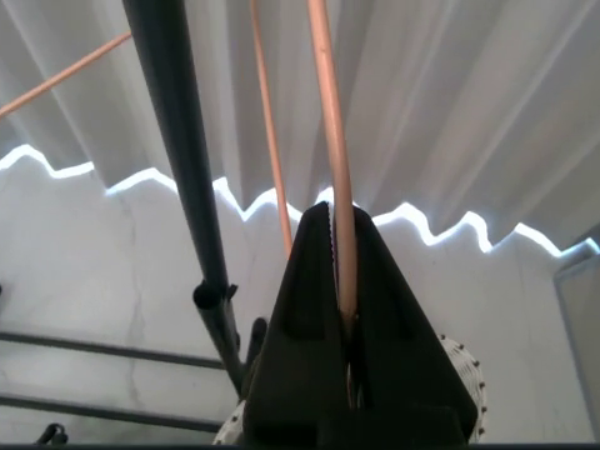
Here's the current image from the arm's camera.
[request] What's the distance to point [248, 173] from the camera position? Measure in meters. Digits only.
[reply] 1.089
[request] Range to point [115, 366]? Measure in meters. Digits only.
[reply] 1.002
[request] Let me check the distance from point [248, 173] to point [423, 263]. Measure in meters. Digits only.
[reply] 0.576
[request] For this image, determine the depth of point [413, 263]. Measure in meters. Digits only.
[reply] 1.202
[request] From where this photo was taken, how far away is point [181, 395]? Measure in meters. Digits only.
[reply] 0.983
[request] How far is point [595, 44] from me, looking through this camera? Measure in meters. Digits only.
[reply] 0.667
